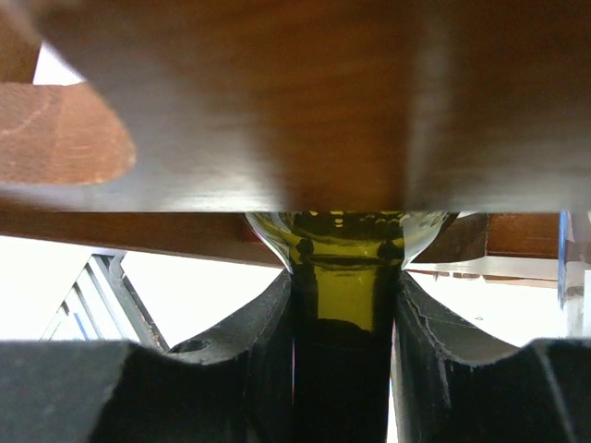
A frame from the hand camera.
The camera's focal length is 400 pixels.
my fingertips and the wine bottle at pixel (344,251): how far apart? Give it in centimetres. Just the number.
4.5
